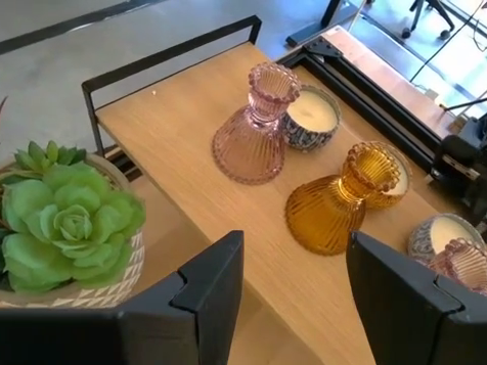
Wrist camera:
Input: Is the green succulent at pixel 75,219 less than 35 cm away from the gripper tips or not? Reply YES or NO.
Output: YES
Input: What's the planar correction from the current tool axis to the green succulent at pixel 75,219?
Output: left by 14.6 cm, down by 4.7 cm
